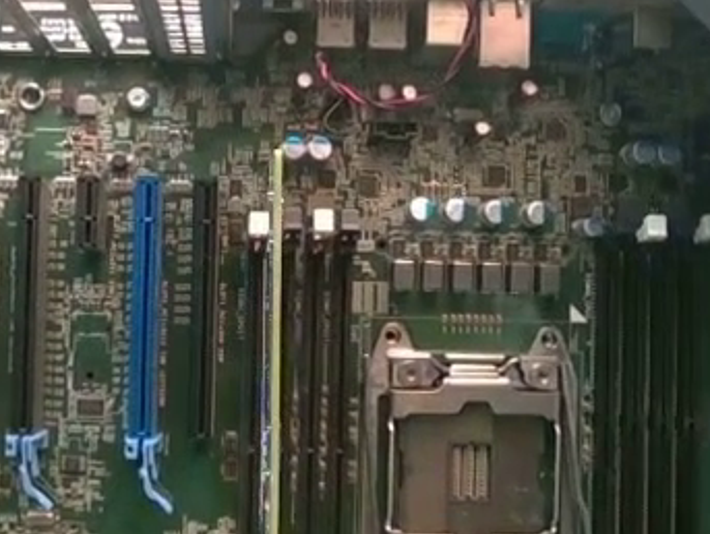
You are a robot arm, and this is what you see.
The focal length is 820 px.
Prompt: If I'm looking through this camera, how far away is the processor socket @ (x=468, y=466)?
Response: about 29.8 centimeters

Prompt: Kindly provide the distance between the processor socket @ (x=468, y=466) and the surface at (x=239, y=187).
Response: about 12.8 centimeters

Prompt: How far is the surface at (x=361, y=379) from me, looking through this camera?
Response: about 29.3 centimeters

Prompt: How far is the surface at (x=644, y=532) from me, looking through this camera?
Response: about 30.7 centimeters

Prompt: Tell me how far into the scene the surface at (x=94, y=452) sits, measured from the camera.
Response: about 28.0 centimeters

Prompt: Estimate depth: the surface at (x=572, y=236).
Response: about 30.8 centimeters

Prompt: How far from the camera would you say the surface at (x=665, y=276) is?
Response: about 31.0 centimeters

